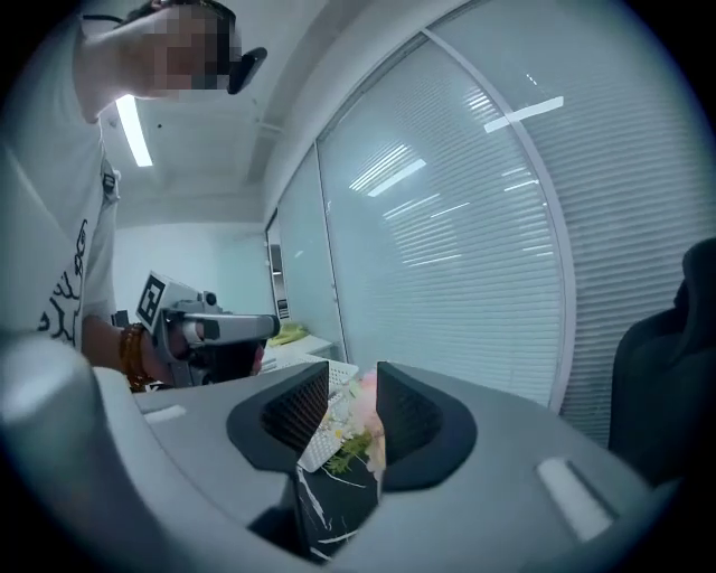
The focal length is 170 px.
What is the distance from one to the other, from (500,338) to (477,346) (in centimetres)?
8.9

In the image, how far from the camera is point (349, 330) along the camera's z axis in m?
1.080

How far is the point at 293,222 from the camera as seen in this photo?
1569 millimetres

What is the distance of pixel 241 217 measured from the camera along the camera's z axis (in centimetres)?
247.0

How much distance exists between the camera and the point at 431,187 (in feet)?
1.853

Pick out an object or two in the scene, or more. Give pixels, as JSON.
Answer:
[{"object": "window blinds", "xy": [471, 223]}]

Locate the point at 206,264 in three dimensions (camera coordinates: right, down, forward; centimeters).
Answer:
(-233.8, -31.7, 209.8)

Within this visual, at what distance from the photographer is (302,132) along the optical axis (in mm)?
1333

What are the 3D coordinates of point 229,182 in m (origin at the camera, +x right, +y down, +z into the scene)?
(-2.302, -1.852, 2.349)

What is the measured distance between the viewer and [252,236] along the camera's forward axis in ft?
8.426

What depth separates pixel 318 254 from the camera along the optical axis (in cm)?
126.4

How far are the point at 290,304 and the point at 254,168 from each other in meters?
2.562

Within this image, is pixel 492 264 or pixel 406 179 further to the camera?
pixel 406 179

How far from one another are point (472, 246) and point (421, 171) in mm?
365

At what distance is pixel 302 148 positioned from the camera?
1.345 m

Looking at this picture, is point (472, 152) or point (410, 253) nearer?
point (472, 152)

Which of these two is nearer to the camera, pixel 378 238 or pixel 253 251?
pixel 378 238

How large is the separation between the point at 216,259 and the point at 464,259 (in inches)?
121.99
